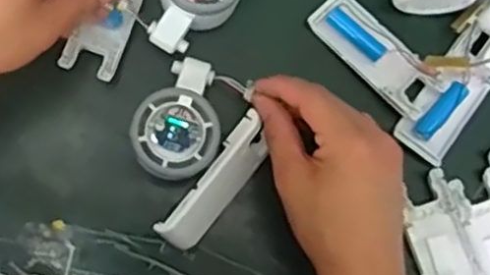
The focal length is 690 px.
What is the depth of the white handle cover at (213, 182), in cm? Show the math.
Opposite edges: (260, 122), (164, 239)
Physical size ~ 10.3 cm
Size in pixels = sqrt((260 - 164)**2 + (239 - 122)**2) = 151 px
Distance from the camera = focal length * physical size / size in pixels = 690 * 10.3 / 151 = 47.1 cm
